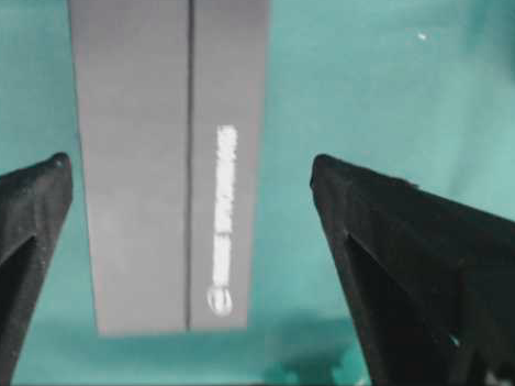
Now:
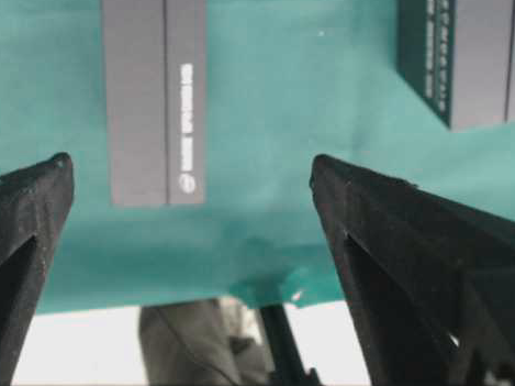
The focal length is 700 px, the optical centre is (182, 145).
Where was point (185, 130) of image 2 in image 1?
[220, 227]
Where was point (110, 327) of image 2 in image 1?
hidden
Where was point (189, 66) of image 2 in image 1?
[232, 131]
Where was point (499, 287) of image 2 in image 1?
on the gripper
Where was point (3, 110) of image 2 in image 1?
out of view
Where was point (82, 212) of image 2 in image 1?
[59, 286]
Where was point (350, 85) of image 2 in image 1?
[457, 111]
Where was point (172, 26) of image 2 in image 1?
[205, 64]
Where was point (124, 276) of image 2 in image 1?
[120, 362]
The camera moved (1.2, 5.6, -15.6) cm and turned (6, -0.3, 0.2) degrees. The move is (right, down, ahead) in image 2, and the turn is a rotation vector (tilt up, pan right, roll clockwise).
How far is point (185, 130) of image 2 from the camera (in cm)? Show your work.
Same point in image 1: (220, 227)
Lens distortion: small
Corrected for the turn = (220, 227) rotated by (-6, 0.3, -0.2) degrees = (225, 302)
Disparity in y = 302 - 130 = 172 px
Pixels from centre = 302 - 145 = 157 px
Depth = (focal length * move down - pixels from centre * move ahead) / disparity = (700 * 5.6 - 157 * (-15.6)) / 172 = (3920 - (-2449.2)) / 172 = 6369.2 / 172 = 37.0 cm
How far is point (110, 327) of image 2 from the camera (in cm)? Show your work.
Same point in image 1: hidden, so can't triangulate
Depth by eye: about 122.4 cm
